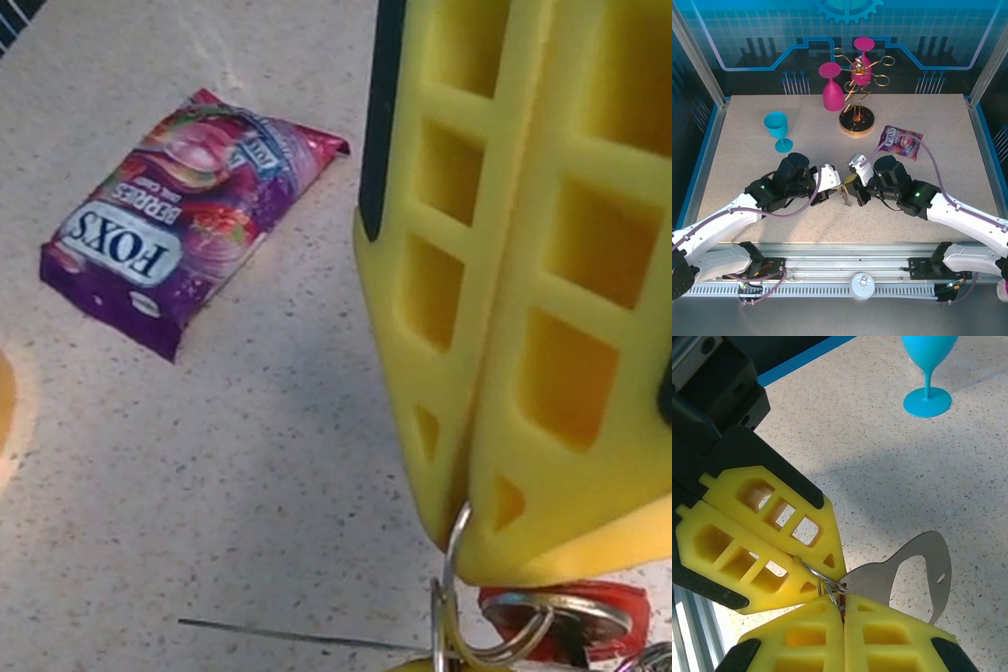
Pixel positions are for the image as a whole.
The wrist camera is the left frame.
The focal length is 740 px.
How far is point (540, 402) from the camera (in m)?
0.067
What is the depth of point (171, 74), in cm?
53.4
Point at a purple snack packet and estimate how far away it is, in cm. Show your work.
Location: (190, 212)
Endpoints: (94, 317), (266, 116)
Apparent size = √((266 - 94)² + (317 - 116)²) = 265 px
Actual size ≈ 15.4 cm
Depth = focal length · actual size / apparent size = 740 · 15.4 / 265 = 43.0 cm
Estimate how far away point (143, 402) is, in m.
0.386
